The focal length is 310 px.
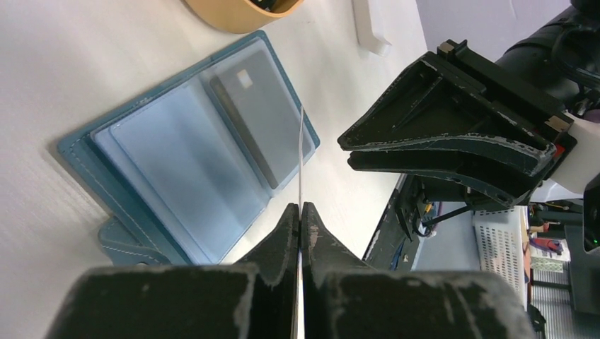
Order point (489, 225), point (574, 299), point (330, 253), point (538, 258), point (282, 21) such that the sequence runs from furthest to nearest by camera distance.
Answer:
point (574, 299), point (538, 258), point (489, 225), point (282, 21), point (330, 253)

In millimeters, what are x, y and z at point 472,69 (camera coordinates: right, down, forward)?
(105, -63, 190)

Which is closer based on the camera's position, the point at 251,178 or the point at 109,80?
the point at 109,80

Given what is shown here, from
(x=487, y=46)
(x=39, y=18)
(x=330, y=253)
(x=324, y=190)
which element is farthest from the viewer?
(x=487, y=46)

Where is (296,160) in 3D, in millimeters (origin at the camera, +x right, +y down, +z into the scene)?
(-6, -8, 239)

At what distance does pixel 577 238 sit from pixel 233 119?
3.847m

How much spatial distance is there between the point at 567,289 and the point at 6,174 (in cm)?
443.7

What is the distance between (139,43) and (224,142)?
0.069 metres

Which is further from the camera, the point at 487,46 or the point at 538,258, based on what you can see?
the point at 538,258

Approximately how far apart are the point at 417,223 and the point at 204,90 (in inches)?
14.75

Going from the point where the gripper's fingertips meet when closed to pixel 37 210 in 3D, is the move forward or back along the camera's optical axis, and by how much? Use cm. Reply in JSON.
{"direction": "back", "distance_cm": 2.5}

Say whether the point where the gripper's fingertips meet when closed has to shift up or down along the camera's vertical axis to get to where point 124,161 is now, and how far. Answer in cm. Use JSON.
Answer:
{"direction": "up", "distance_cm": 2.3}

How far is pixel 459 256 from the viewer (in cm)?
68.5

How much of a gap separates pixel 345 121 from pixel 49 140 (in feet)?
0.819

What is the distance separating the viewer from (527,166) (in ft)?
0.542

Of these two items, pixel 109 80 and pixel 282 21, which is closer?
pixel 109 80

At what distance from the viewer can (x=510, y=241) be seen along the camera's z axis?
2.456 feet

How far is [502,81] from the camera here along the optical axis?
180 mm

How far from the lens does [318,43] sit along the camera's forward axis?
0.950 ft

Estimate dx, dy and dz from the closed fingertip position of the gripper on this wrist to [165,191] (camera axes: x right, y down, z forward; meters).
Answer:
(-0.069, -0.008, 0.007)

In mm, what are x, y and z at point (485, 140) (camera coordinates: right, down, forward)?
(101, -17, 170)

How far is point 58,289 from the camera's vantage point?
0.128 metres

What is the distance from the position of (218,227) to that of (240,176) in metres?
0.035

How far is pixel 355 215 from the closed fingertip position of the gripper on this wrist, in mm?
191

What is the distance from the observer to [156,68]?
0.166m

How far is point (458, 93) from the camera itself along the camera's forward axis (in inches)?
7.42

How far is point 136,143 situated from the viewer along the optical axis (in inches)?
5.73
